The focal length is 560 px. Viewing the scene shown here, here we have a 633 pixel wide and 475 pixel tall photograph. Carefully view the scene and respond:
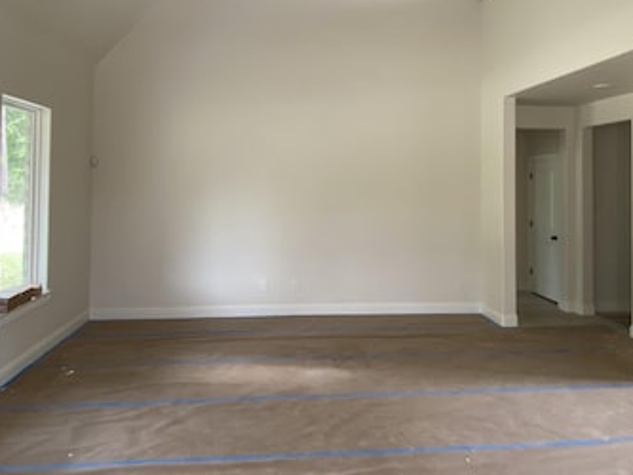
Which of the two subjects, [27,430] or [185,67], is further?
[185,67]

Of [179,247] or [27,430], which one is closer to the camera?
[27,430]

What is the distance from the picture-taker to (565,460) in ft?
10.3

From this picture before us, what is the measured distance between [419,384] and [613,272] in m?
3.80

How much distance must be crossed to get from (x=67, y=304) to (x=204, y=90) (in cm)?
263

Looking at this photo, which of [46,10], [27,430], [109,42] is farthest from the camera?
[109,42]

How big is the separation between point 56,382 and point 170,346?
1123 millimetres

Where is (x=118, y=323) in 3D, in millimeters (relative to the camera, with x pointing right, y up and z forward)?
(-2099, -882, 6108)

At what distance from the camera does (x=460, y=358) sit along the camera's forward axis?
4945 millimetres

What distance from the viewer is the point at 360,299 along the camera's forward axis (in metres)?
6.48

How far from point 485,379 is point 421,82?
340 centimetres

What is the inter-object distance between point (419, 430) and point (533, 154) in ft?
17.2

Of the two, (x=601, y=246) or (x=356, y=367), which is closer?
(x=356, y=367)

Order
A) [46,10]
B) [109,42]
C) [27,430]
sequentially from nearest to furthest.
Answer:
[27,430] < [46,10] < [109,42]

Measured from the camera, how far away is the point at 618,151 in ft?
21.6

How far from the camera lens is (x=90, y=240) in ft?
20.3

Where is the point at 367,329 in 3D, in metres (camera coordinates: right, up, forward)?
(0.53, -0.91, 5.83)

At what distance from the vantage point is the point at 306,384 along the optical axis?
4300 millimetres

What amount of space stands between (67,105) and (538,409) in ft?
15.8

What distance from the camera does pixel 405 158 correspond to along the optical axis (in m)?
6.34

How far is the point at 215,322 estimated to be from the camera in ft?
20.3

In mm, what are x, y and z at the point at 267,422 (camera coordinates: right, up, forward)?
(-305, -1130, 3641)

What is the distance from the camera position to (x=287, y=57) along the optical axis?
6.11m
